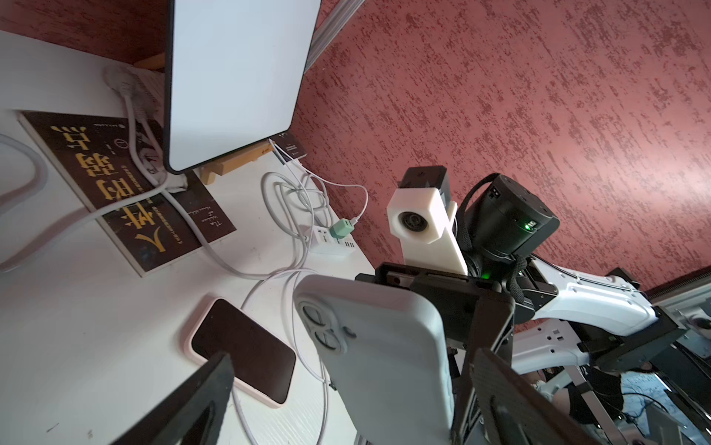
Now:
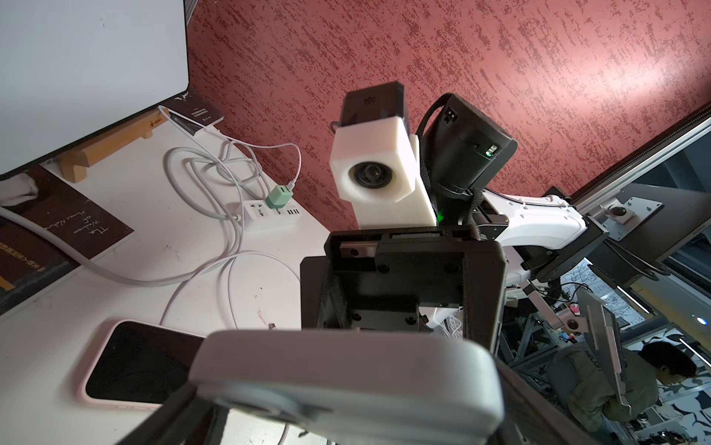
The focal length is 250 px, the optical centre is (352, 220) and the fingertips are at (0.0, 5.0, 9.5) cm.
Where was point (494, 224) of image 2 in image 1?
[541, 291]
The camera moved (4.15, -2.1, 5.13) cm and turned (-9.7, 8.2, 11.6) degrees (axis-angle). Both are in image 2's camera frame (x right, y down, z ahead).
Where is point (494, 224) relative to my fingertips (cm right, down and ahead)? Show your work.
Same point in image 1: (541, 291)
Lens distortion: small, but non-square pixels can throw off triangulation
Depth by eye ≈ 26.5 cm
Right of the camera = (x − centre x) × depth ÷ focal length = (494 − 352) × 26.5 ÷ 250 = 15.1 cm
Down from the camera = (y − centre y) × depth ÷ focal length = (224 − 220) × 26.5 ÷ 250 = 0.4 cm
Offset = (right, down, depth) − fingertips = (15.1, 0.4, 26.5) − (0.0, 5.0, 9.5) = (15.1, -4.6, 17.0) cm
Between the fingers? no
